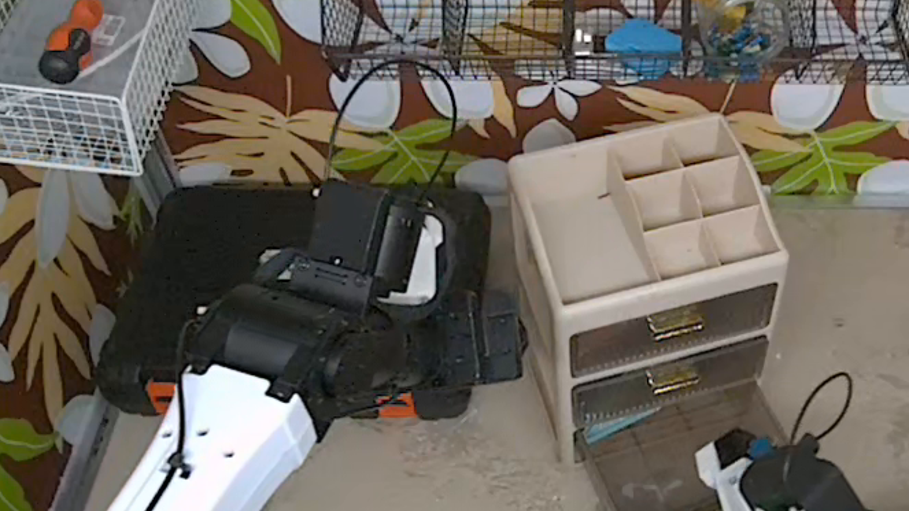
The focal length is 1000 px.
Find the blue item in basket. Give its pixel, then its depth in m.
(643, 44), 0.969 m
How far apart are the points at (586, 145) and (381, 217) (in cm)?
32.7
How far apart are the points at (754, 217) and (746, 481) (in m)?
0.268
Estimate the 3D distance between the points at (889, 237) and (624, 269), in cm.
47.0
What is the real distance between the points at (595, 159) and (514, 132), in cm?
33.0
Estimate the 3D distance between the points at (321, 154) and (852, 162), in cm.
64.7
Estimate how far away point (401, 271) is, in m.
0.614
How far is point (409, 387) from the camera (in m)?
0.674
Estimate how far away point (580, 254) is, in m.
0.868
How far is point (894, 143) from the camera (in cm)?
120.7
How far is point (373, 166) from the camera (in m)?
1.237
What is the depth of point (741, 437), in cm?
80.2
